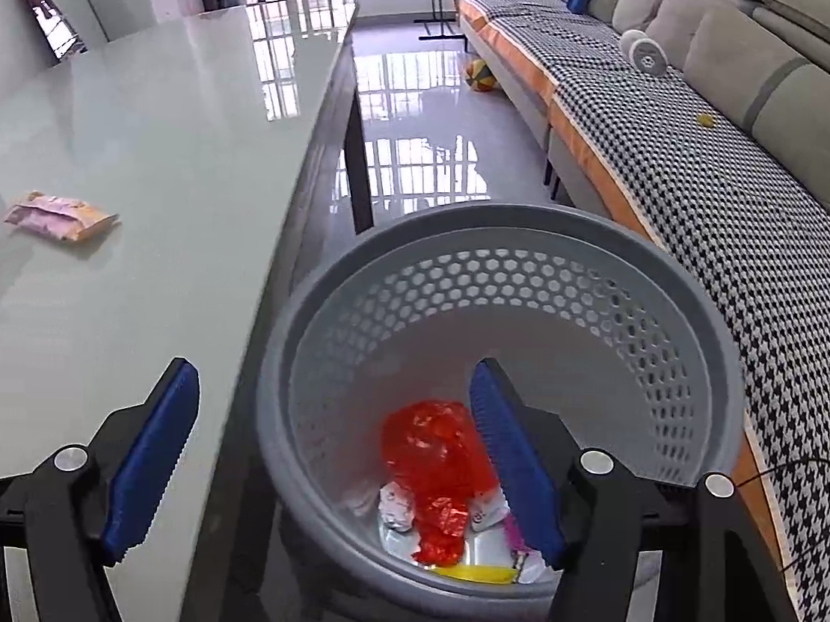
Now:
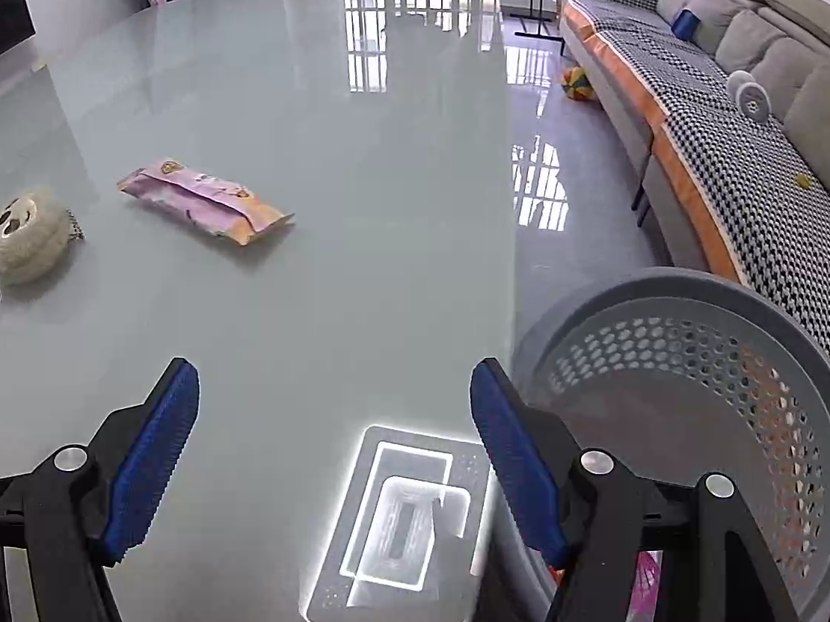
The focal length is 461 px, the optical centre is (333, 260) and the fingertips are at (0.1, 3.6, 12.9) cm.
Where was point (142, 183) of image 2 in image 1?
[18, 212]
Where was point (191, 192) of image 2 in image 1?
[46, 211]
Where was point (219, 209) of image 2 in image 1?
[63, 219]
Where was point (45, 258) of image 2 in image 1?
out of view
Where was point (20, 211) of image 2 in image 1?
out of view
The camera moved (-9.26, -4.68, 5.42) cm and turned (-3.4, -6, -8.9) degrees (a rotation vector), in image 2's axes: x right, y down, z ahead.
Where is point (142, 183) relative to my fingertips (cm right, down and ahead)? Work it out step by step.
Match in image 1: (18, 212)
Lens distortion: too large to triangulate
Estimated depth ≈ 28.9 cm
Right of the camera ≈ -12.9 cm
Down from the camera ≈ -5.2 cm
Offset = (right, down, depth) - fingertips = (-12.9, -5.2, 28.9) - (0.1, 3.6, 12.9) = (-13.0, -8.8, 16.0) cm
If I closed now, would that point be between the fingertips? no
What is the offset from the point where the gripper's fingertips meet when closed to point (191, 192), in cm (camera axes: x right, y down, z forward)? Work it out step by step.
Match in image 1: (46, 211)
Lens distortion: too large to triangulate
Estimated depth ≈ 26.6 cm
Right of the camera ≈ -8.6 cm
Down from the camera ≈ -4.1 cm
Offset = (right, down, depth) - fingertips = (-8.6, -4.1, 26.6) - (0.1, 3.6, 12.9) = (-8.7, -7.7, 13.7) cm
If I closed now, would that point be between the fingertips? no
